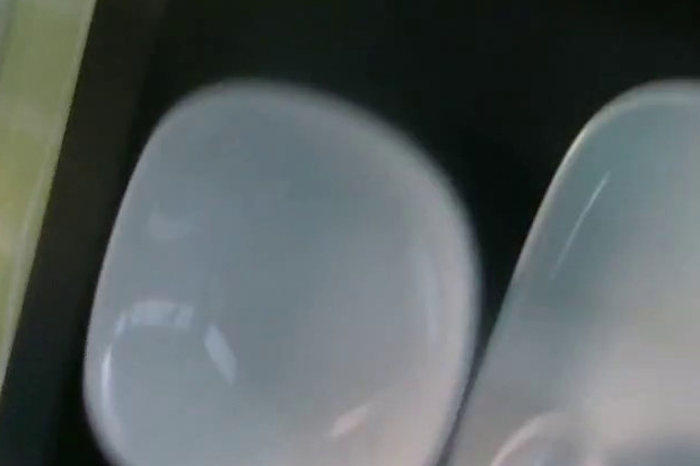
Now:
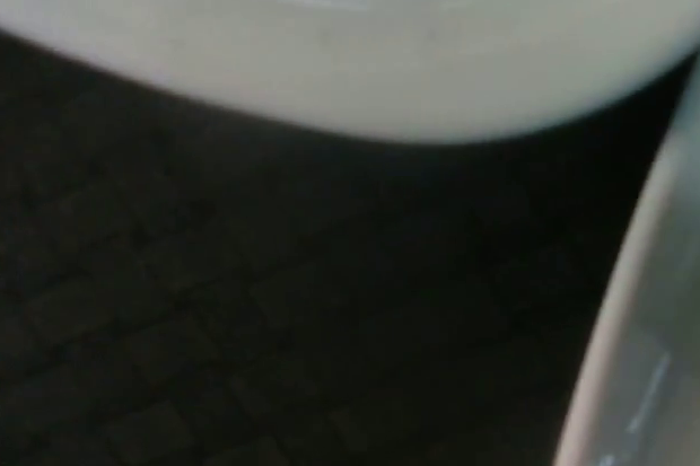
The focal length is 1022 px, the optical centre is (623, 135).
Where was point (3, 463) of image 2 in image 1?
out of view
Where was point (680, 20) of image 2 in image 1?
[439, 440]
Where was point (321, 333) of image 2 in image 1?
out of view
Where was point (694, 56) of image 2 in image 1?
[447, 453]
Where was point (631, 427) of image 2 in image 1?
out of view
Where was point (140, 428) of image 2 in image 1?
out of view
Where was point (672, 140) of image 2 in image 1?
out of view
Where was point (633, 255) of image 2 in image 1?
out of view
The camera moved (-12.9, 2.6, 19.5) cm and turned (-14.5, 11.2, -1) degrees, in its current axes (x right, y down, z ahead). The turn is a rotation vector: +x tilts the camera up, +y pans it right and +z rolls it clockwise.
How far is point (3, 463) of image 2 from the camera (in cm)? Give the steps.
Same point in image 1: out of view, so can't triangulate
Depth by eye ~ 15.8 cm
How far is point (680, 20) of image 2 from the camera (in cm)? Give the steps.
Same point in image 1: (439, 440)
Lens distortion: small
With the camera's turn undone = (439, 440) rotated by (14.5, -11.2, 1) degrees = (231, 176)
Disparity in x = 231 - 680 = -449 px
Pixels from centre = 231 - 623 = -392 px
Depth = (focal length * move right - pixels from centre * move ahead) / disparity = (1022 * (-12.9) - (-392) * 19.5) / (-449) = (-13183.8 - (-7644)) / (-449) = -5539.8 / (-449) = 12.3 cm
